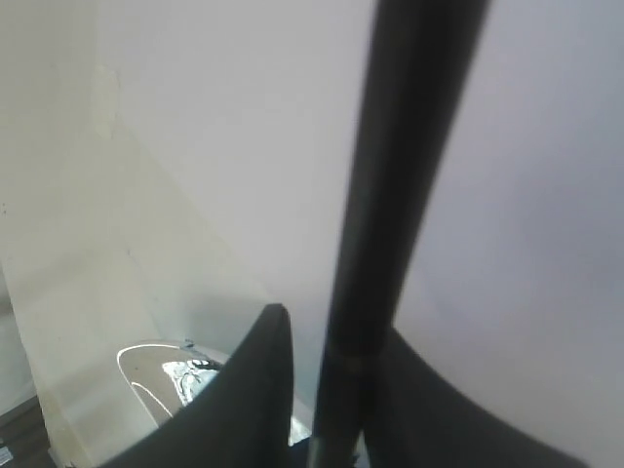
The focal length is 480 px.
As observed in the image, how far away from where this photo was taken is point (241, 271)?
0.666 ft

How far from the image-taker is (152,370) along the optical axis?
0.294m

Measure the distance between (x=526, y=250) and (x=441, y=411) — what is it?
0.048 metres

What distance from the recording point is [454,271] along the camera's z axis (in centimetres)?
12.1

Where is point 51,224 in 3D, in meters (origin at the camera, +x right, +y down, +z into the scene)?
(-0.224, 0.010, 0.418)

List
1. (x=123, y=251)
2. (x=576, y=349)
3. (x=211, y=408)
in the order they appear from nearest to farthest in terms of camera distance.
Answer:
(x=211, y=408) → (x=576, y=349) → (x=123, y=251)

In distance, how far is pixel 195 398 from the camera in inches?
3.13

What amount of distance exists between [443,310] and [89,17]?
0.623 ft

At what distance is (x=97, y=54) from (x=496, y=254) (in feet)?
0.633

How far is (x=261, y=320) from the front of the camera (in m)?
0.107

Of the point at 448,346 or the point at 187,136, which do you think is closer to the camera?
the point at 448,346

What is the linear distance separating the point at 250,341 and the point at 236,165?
0.289 feet

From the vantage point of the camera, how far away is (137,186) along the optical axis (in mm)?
246

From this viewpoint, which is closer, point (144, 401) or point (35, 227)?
point (144, 401)

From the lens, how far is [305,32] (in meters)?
0.124

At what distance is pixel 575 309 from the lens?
0.102m

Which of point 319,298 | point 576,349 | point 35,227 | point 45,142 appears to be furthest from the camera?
point 35,227

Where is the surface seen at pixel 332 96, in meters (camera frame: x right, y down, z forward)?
(0.006, -0.031, 0.126)

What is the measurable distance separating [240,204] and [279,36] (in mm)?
69

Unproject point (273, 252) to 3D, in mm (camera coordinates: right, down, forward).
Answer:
(-14, 14, 178)

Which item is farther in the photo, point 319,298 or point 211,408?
point 319,298

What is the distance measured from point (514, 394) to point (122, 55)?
18.9 cm

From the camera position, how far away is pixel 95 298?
41.0cm
